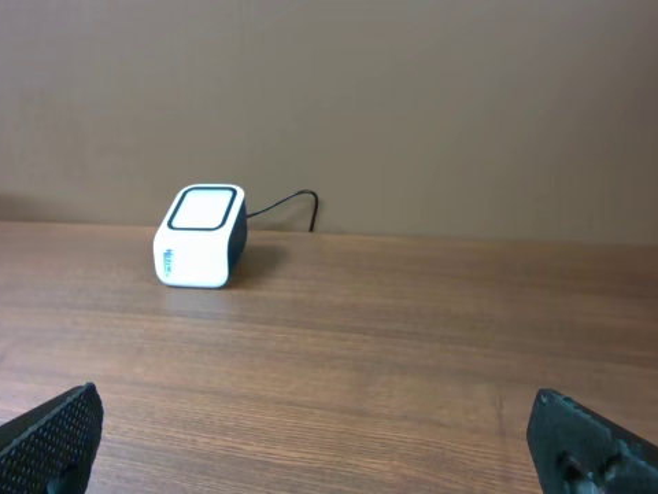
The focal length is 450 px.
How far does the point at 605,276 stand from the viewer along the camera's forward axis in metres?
0.511

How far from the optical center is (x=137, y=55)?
0.580m

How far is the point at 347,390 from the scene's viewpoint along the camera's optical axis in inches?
14.08

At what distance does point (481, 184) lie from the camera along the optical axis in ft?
1.907

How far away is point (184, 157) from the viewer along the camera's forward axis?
631 millimetres

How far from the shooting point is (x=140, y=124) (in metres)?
0.620

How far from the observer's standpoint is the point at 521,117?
0.539 metres

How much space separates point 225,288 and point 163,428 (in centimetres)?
19.9

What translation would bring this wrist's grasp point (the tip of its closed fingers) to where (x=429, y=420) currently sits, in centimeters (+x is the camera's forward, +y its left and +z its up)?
(23.4, -7.7, -9.3)

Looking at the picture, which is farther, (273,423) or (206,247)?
(206,247)

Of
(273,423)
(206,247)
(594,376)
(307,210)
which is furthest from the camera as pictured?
(307,210)

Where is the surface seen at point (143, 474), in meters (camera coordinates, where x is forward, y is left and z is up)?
(0.292, 0.124, -0.152)

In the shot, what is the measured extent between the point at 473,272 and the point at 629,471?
0.476 metres

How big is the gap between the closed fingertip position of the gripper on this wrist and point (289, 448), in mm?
240

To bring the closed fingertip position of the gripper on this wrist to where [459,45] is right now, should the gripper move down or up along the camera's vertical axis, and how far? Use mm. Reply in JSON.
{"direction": "up", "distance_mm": 267}

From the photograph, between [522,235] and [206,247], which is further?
[522,235]

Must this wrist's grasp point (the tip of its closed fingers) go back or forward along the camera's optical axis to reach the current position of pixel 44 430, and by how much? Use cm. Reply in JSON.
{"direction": "back", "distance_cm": 2.1}

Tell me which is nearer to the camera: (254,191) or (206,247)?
(206,247)

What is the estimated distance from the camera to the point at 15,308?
479 mm

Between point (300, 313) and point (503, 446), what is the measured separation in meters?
0.222

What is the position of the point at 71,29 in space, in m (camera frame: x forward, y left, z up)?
(0.578, 0.344, 0.291)

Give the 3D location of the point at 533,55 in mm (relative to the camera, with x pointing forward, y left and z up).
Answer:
(508, -233, 217)

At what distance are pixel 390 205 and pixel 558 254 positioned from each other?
0.220m

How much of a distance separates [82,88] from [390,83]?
427 millimetres

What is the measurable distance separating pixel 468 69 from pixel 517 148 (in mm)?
116

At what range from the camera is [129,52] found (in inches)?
22.81

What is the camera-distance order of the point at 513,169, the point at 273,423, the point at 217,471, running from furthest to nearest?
the point at 513,169 > the point at 273,423 > the point at 217,471
